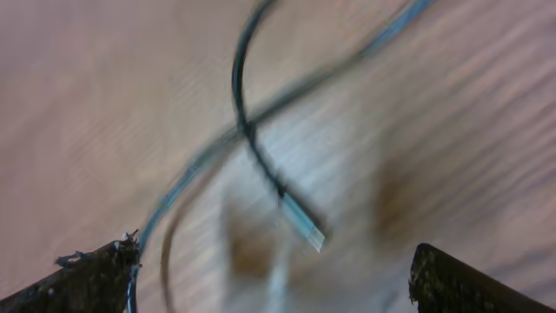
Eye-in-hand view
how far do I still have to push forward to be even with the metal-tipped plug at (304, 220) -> about 44 mm
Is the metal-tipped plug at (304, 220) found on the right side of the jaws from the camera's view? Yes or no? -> yes
